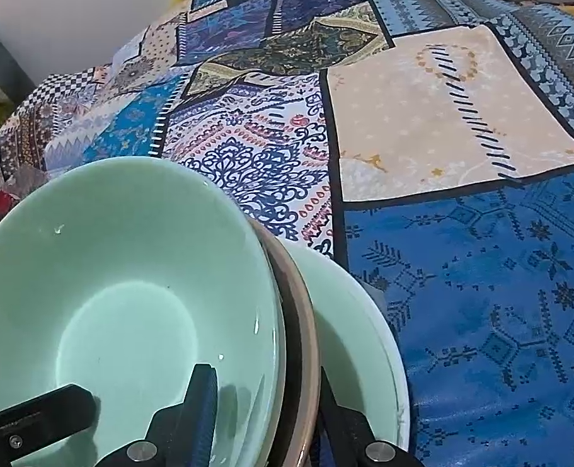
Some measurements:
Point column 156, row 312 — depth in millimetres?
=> 147 mm
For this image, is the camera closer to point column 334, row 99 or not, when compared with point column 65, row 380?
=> No
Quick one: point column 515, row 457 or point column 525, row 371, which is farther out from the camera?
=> Point column 525, row 371
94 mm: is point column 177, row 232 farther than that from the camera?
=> Yes
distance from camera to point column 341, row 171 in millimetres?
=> 237 mm
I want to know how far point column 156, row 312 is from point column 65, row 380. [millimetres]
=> 55 mm
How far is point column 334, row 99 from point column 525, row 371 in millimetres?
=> 238 mm
